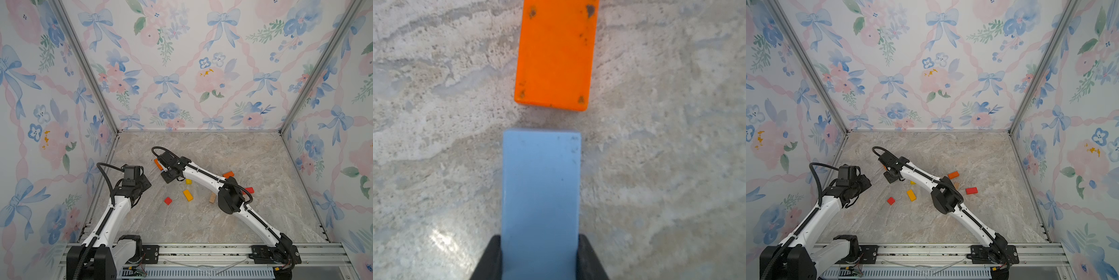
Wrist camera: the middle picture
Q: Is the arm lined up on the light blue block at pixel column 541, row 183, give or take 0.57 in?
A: Nope
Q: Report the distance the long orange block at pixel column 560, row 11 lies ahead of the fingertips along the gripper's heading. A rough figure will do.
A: Counting only the direction the gripper points, the long orange block at pixel column 560, row 11 is ahead of the jaw tips by 3 cm.
